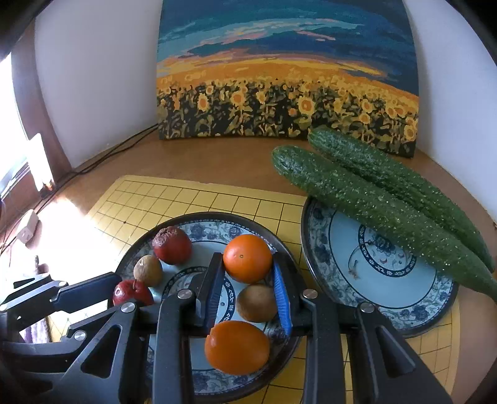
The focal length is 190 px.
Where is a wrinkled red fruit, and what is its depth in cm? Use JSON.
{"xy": [171, 245], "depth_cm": 12.6}
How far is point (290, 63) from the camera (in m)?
0.230
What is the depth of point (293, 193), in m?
0.198
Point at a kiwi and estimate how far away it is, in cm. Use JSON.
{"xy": [256, 303], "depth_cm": 10.0}
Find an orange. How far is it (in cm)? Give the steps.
Position in the image: (247, 259)
Edges: (231, 239), (264, 278)
Size in the image = √((264 − 231)² + (278 − 239)²) = 51 px
Real size ≈ 3.0 cm
Distance = focal length × real size / size in the image = 190 × 3.0 / 51 = 11.2 cm
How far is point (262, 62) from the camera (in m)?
0.237
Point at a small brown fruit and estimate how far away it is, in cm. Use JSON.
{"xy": [147, 270], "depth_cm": 11.8}
